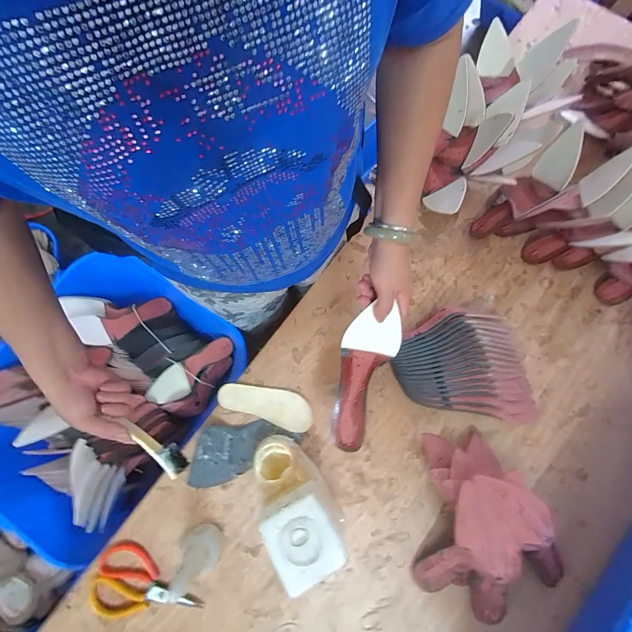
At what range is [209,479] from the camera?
1.840 ft

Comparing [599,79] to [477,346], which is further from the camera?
[599,79]

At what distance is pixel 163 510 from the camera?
57.9 cm

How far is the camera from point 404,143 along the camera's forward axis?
1.153 ft

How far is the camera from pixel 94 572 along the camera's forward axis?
0.550m

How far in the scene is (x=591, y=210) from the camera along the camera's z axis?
62.2 cm

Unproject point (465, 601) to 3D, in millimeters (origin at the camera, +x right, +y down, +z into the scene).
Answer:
(263, 504, 546)

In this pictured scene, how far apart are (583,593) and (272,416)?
62.7 cm

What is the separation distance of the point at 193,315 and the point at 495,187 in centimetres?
80.0

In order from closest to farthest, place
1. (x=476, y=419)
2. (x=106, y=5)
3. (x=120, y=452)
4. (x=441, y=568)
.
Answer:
(x=106, y=5) → (x=441, y=568) → (x=476, y=419) → (x=120, y=452)

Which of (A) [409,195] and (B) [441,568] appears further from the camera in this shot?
(B) [441,568]

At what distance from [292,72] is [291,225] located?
138 mm

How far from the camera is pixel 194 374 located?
799mm

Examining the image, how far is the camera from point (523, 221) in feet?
2.075

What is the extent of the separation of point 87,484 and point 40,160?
75.6 cm

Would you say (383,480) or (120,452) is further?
(120,452)

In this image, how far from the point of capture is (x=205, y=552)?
52.0cm

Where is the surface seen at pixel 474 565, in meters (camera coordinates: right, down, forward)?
(0.252, 0.396, 0.491)

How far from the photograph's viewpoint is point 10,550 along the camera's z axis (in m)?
1.052

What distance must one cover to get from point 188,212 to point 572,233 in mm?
764

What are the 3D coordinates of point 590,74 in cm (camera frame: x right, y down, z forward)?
(69.0, -60.7, 77.8)

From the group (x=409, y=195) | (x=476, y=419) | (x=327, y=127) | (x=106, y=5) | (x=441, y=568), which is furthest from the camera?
(x=476, y=419)

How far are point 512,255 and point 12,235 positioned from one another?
86.8 centimetres
